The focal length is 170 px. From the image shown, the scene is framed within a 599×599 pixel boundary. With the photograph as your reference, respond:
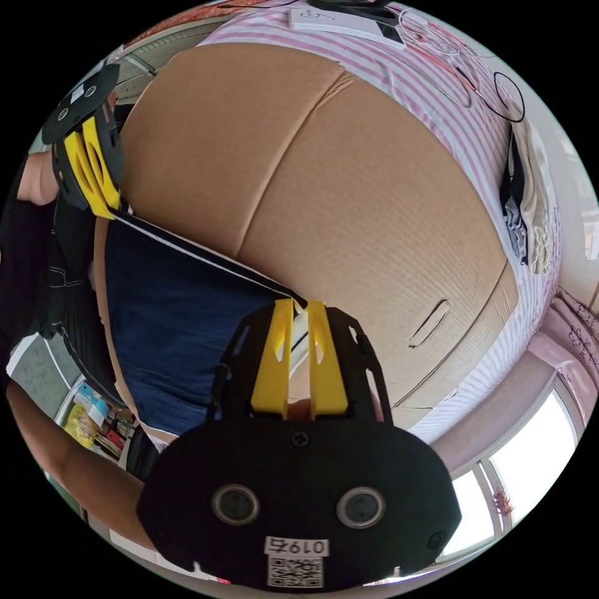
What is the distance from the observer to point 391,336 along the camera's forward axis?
1.177 ft

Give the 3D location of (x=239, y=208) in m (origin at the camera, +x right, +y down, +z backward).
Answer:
(-0.097, -0.151, -0.238)

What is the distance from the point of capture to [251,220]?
253 millimetres

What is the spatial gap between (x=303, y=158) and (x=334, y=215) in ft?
0.333

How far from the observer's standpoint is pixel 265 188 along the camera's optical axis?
0.231 metres

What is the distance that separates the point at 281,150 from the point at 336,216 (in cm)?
13.5

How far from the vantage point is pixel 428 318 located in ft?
1.190

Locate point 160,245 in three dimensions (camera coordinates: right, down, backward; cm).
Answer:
(-25.0, -10.7, -23.8)

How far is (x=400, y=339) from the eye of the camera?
35.7 centimetres

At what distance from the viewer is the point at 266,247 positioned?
27.6 cm

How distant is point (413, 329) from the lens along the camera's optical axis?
1.184ft

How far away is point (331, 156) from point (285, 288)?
239 mm

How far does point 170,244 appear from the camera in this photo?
23.2 centimetres

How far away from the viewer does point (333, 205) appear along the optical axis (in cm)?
24.4

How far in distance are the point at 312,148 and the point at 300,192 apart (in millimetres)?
75

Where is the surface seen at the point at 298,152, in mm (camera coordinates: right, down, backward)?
(-5, -230, -203)
